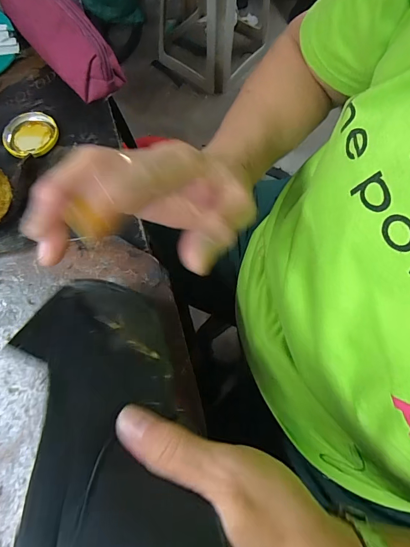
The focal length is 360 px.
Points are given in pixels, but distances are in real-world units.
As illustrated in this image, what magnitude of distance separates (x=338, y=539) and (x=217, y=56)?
1310 millimetres

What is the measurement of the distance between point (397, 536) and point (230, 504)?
0.142 m

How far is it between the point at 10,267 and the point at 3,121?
18.9cm

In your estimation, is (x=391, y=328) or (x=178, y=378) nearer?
(x=391, y=328)

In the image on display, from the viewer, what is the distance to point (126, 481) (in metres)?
0.191

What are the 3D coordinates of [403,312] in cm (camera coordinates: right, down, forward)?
(11.0, 1.8, 21.8)

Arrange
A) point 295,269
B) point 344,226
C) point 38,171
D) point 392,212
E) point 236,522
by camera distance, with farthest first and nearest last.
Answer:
point 38,171 → point 295,269 → point 344,226 → point 392,212 → point 236,522

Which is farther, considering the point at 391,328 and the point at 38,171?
the point at 38,171

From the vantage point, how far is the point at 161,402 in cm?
23.3

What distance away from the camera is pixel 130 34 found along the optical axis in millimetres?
1215

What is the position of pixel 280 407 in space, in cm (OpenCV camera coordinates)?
(7.3, 12.8, 40.4)

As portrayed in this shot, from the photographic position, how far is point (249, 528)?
0.185 meters

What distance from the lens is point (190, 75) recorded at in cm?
130.3

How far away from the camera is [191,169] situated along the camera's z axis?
7.67 inches

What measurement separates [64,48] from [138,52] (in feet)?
3.621

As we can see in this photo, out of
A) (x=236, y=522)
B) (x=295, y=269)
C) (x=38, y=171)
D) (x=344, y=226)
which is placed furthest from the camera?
(x=38, y=171)

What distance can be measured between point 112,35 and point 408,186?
1.374m

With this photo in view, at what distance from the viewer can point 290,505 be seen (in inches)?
7.75

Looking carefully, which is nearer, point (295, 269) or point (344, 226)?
point (344, 226)

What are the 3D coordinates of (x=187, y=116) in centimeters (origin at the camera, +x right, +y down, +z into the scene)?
(-6.5, -56.8, 120.2)

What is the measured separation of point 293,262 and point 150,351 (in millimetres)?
130

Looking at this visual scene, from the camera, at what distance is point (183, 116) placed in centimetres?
119.9

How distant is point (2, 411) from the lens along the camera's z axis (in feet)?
0.971
